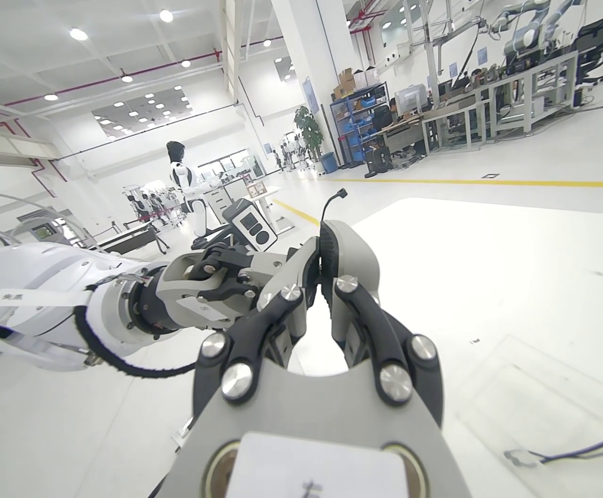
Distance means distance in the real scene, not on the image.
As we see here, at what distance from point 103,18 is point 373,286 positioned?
22.158ft

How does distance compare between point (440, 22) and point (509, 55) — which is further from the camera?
point (440, 22)

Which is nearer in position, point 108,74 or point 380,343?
point 380,343

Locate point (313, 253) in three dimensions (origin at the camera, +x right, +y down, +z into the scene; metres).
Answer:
(-0.003, 0.010, 0.105)

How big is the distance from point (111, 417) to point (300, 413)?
6.346ft

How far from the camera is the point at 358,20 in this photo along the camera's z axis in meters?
5.715

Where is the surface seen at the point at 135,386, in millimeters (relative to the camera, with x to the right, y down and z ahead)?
(-1175, 981, 1343)

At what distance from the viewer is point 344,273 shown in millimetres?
89

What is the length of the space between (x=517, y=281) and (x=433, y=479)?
40.0 cm

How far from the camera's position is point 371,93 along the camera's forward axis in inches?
169.79

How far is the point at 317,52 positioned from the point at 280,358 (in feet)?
17.896

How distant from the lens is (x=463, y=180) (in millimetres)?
2406

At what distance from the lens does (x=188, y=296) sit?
0.519 feet

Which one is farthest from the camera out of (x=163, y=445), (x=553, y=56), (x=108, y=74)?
(x=108, y=74)

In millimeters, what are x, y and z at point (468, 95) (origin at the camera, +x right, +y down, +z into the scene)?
(2257, -2087, 3197)

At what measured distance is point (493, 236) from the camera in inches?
17.00

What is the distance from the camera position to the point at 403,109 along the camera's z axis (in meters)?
3.559

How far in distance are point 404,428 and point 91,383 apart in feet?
8.157

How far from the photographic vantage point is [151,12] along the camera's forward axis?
13.865ft

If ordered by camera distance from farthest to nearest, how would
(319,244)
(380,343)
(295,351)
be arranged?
(295,351) → (319,244) → (380,343)

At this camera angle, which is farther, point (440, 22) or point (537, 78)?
point (440, 22)

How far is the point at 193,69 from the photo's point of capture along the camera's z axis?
548.4cm

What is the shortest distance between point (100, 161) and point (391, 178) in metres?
6.812
